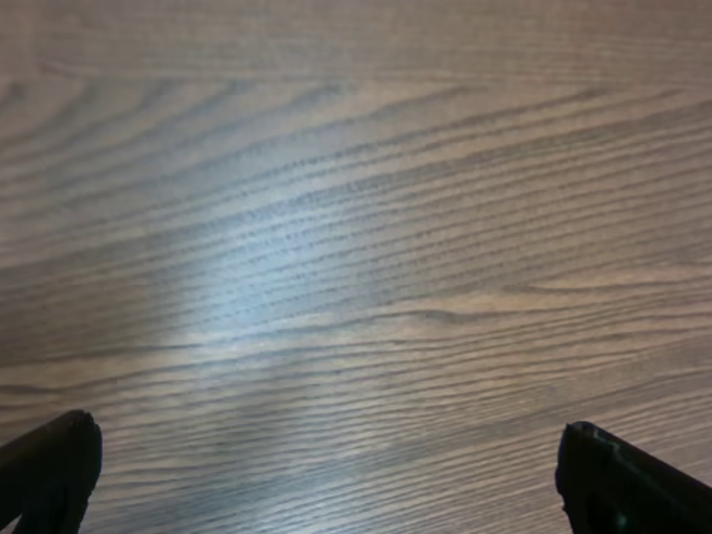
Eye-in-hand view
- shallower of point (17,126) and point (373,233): point (17,126)
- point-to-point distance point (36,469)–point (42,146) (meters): 0.177
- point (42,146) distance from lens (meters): 0.202
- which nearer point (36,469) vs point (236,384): point (36,469)
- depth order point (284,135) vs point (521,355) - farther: point (521,355)
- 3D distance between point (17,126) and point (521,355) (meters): 0.278
